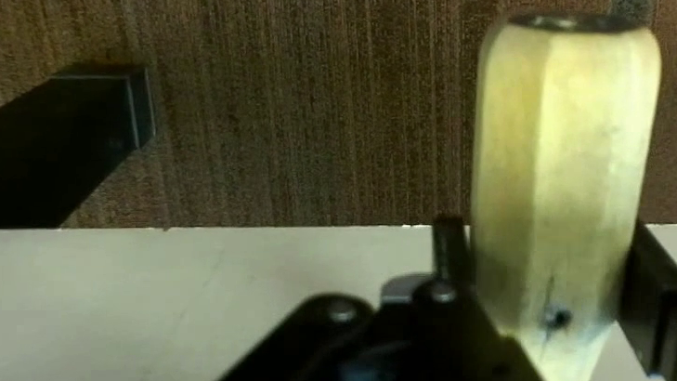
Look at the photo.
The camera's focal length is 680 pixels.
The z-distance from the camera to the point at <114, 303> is 37 cm.
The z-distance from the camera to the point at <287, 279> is 39 cm.
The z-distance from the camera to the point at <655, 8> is 94 cm.
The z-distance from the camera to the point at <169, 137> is 106 cm.
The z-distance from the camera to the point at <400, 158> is 106 cm.
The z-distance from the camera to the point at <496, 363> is 10 cm.
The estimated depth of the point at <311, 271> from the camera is 39 cm.
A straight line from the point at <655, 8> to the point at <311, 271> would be 79 cm long.
